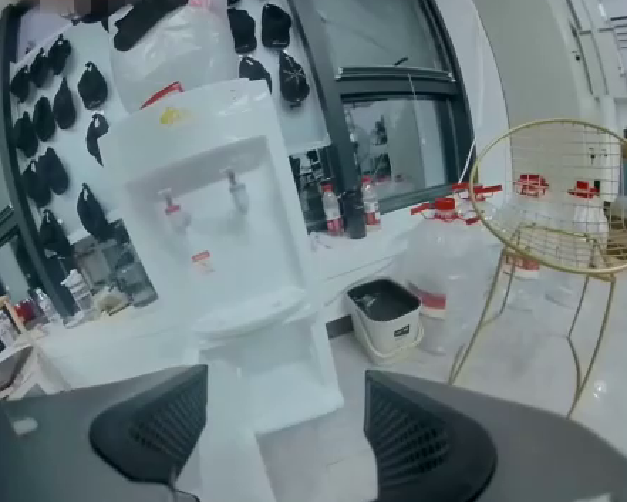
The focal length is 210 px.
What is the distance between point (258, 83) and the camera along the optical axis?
29.9 cm

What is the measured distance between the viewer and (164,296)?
332 millimetres

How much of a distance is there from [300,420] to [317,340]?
27.3 cm

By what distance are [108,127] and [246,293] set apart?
42.95 inches

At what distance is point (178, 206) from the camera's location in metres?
0.295

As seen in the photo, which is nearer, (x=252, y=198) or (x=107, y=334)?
(x=252, y=198)

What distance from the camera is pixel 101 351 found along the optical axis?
0.601 metres

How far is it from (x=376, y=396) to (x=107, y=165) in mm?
446

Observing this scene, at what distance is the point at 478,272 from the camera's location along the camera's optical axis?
57.8cm

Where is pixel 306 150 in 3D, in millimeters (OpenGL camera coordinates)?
(-27, 495, -1009)

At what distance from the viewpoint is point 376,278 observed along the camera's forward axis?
869mm

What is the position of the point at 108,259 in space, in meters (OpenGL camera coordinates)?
(-1.089, -0.028, -0.851)

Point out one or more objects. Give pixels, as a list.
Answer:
- water dispenser [226, 235]

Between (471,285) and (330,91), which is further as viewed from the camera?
(330,91)

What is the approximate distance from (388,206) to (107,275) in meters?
1.617

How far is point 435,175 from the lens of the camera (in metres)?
1.393

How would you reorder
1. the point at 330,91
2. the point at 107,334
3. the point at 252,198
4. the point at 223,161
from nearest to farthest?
1. the point at 223,161
2. the point at 252,198
3. the point at 107,334
4. the point at 330,91

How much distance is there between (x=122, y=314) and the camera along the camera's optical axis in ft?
2.200
